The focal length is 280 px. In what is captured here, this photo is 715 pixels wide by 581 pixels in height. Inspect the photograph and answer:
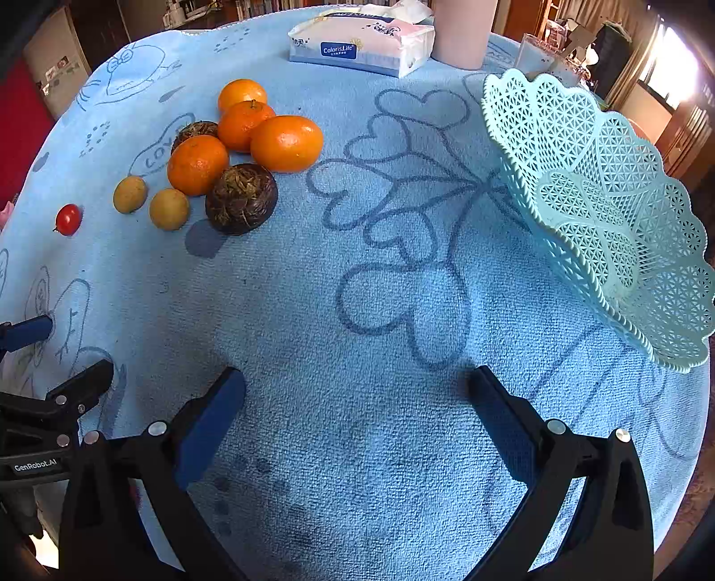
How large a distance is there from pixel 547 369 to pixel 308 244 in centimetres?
13.2

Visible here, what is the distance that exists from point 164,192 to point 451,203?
16.2cm

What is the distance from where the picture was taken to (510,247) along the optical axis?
12.6 centimetres

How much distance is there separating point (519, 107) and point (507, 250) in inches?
4.41

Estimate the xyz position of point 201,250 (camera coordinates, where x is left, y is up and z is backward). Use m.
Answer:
(0.082, 0.023, -0.130)

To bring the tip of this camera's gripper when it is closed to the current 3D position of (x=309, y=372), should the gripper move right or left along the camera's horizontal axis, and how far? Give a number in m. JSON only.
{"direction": "left", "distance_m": 0.019}

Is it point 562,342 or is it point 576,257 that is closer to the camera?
point 576,257

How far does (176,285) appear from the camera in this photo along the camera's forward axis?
12.3cm

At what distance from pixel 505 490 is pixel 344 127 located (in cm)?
22.5

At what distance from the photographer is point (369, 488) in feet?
0.30

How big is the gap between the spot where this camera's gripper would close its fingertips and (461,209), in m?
0.10

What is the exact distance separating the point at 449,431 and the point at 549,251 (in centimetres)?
8.2

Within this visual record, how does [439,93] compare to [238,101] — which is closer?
[238,101]

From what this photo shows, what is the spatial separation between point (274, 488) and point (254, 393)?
0.04 m

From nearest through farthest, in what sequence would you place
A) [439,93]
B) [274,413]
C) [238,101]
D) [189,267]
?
[274,413], [189,267], [238,101], [439,93]

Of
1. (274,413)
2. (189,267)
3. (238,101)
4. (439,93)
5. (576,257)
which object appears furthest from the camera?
(439,93)

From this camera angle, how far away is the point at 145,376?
4.15 inches

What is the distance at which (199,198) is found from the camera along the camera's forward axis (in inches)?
5.67

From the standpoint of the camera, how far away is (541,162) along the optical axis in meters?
0.15

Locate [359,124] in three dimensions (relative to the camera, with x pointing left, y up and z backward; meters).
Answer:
(-0.004, 0.113, -0.160)

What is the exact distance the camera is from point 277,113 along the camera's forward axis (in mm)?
169

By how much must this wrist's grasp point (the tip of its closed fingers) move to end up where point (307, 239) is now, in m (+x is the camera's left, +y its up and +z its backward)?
(0.024, 0.063, -0.001)

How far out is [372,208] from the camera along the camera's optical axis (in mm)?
136

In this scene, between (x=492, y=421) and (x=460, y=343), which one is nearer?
(x=492, y=421)

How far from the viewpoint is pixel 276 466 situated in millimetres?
93

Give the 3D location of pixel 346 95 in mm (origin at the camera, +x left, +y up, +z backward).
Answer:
(6, 154, -174)

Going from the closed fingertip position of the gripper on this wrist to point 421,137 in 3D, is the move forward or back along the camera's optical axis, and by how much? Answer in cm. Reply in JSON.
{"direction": "forward", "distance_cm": 2.5}
